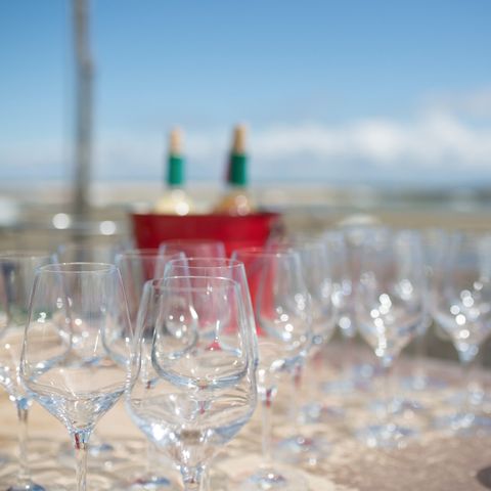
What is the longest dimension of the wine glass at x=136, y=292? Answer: 25.7 centimetres
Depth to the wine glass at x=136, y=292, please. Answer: 116.0 centimetres
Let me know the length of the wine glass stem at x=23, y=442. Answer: 8.6 centimetres
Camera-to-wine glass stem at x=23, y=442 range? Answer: 106.5 centimetres
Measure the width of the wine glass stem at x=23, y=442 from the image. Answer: 0.8 centimetres
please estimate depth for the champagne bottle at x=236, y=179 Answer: 146.6 centimetres
